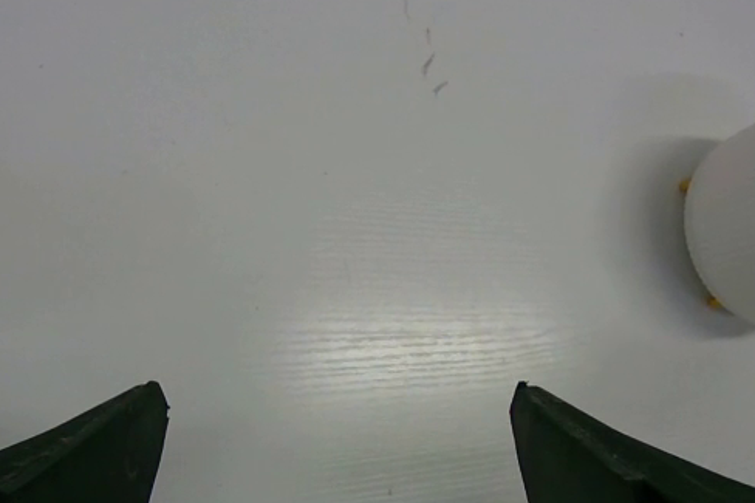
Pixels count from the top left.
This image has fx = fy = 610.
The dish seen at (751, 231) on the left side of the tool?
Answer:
no
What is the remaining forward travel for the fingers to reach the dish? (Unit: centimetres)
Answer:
19.4 cm
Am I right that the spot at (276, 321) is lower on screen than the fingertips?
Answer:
no
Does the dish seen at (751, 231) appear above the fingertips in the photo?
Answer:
yes
